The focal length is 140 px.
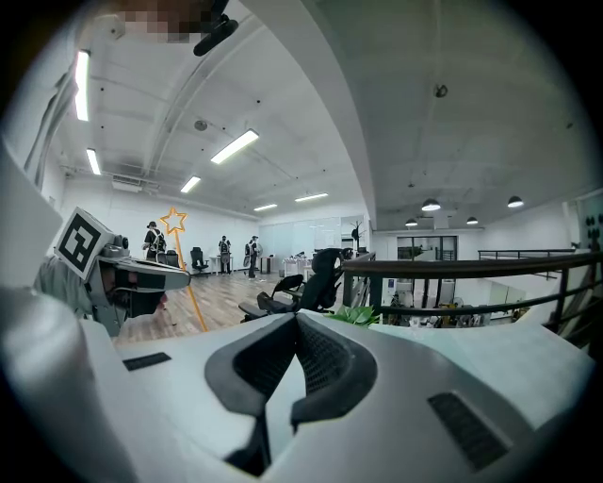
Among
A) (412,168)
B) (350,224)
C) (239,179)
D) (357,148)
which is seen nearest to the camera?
(357,148)

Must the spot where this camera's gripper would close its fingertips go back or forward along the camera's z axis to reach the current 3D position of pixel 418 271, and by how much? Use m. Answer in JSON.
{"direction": "forward", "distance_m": 0.420}

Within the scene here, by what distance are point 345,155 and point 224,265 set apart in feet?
18.546

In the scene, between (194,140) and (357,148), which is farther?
(194,140)

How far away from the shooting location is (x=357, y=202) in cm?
503.6

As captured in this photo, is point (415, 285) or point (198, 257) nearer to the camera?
point (198, 257)

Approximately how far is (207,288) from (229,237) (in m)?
2.801

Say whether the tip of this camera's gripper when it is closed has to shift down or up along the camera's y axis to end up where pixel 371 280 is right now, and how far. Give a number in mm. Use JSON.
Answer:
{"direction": "down", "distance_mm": 133}

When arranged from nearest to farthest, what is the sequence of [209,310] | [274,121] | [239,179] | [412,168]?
1. [209,310]
2. [274,121]
3. [412,168]
4. [239,179]

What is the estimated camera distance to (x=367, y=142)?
2562 millimetres

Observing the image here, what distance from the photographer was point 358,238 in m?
3.181

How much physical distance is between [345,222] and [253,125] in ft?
13.818

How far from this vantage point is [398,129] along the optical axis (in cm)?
205.0

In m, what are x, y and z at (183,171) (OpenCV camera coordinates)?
(-3.641, -2.266, 3.461)

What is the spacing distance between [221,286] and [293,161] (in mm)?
4147

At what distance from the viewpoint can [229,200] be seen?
219.22 inches

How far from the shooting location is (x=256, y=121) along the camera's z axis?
7.548 feet

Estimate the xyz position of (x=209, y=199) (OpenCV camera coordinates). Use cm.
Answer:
(-349.1, -170.7, 490.4)

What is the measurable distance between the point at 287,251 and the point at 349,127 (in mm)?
4806

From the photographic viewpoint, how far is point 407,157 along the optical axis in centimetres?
277.0

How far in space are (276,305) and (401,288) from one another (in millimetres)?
7564

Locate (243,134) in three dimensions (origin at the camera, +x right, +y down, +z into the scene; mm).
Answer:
(-841, -1650, 1770)

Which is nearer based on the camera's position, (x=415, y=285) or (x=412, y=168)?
(x=412, y=168)

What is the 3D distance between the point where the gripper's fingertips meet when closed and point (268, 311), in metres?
1.256

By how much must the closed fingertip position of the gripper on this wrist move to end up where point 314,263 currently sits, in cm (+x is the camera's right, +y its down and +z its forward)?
(9.5, 6.6, 70.9)

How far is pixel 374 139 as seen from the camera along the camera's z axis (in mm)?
2427

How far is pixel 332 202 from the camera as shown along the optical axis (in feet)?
17.668
